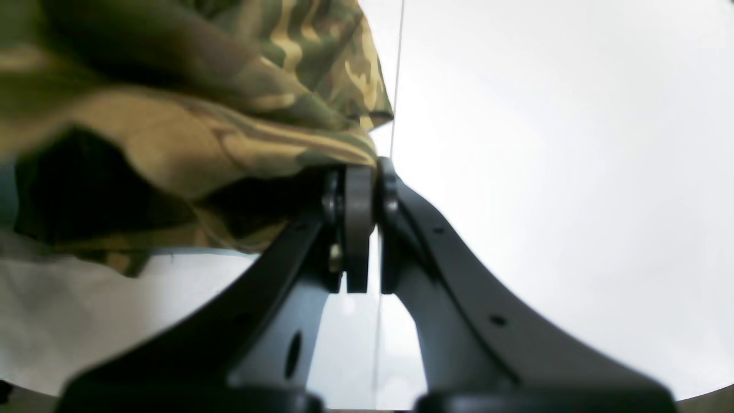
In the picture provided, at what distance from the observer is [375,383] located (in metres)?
0.235

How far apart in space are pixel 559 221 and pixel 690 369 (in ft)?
0.631

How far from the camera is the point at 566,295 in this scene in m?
0.255

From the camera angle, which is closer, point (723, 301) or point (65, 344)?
point (65, 344)

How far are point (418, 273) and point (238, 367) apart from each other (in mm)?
46

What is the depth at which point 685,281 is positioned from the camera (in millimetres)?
271

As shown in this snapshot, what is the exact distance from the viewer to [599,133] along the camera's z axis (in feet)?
0.834

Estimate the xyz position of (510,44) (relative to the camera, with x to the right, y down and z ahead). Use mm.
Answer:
(109, -125, 240)

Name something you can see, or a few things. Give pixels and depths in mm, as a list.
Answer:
- smooth white tabletop [574, 143]: 251 mm

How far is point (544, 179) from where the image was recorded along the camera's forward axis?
0.814ft

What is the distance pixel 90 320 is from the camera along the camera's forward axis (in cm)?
20.4

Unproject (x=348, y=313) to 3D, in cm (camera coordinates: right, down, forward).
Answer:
(-1.4, 7.7, 22.8)

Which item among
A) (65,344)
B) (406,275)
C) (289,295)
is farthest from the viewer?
(65,344)

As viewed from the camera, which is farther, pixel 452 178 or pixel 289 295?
pixel 452 178

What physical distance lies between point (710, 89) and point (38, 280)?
53.6cm

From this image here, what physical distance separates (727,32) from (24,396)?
610 millimetres

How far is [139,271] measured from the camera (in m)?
0.208

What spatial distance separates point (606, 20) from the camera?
25.2 cm
